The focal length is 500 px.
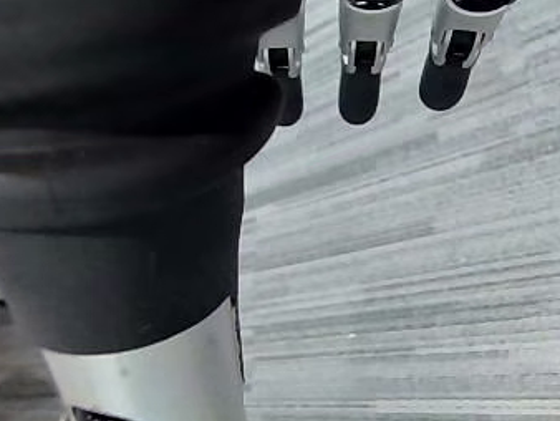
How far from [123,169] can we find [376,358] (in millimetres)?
643

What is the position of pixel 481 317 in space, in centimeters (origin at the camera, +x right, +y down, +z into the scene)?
(23.4, 12.4, 57.8)

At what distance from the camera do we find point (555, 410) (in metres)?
0.506

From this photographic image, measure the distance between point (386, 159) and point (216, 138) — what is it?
700mm

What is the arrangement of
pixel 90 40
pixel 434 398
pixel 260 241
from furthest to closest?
pixel 260 241 > pixel 434 398 > pixel 90 40

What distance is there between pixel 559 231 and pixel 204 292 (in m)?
0.587

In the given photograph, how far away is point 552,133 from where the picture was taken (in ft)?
1.932

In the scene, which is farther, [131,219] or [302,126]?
[302,126]

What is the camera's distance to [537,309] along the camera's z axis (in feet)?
1.786

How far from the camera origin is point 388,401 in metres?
0.618

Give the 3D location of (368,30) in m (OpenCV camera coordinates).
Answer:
(0.027, -0.056, 0.155)

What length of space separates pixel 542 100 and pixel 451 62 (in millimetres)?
534

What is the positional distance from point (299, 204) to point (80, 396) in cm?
75.2

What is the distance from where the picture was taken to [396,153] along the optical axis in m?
0.723

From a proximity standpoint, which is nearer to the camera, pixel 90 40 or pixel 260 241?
pixel 90 40

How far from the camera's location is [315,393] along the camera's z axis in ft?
2.254

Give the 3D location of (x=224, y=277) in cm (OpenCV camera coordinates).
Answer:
(-0.7, 0.9, 6.4)

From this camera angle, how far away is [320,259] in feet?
2.460

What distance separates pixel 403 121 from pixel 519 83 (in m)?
0.160

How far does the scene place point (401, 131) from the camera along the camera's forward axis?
2.389 feet

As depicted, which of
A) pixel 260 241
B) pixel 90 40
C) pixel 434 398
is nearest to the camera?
pixel 90 40

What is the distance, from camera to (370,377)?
64.3 centimetres
